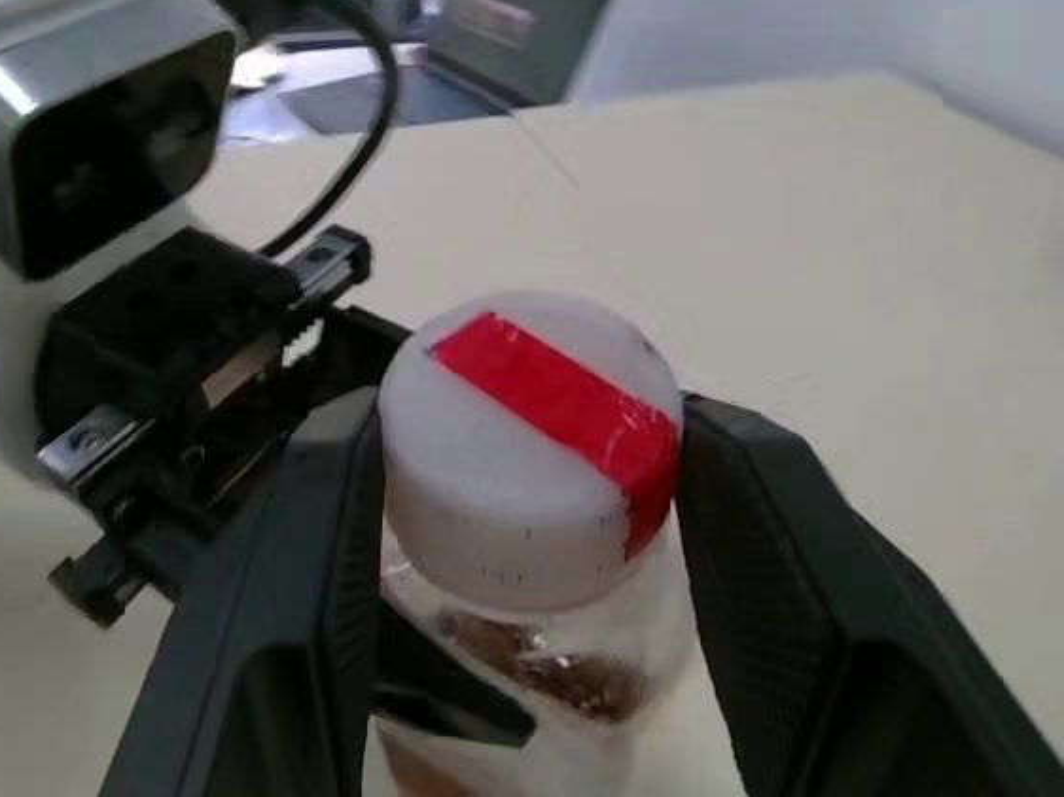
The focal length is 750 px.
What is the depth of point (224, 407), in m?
0.142
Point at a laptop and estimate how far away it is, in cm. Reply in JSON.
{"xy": [515, 25], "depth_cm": 92.6}
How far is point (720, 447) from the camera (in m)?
0.082
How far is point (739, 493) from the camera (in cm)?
7.6
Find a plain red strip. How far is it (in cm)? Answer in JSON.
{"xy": [620, 432], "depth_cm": 8.8}
